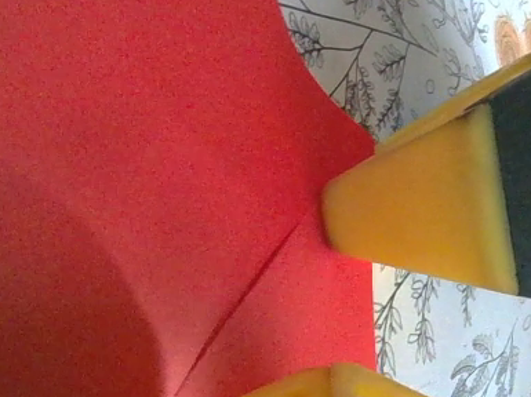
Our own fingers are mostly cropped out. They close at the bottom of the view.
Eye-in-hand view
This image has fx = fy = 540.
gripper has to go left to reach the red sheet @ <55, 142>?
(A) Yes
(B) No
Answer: A
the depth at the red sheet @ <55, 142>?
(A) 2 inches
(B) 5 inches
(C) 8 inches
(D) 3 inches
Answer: D
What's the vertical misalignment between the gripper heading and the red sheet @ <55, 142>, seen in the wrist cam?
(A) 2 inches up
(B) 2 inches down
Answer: A
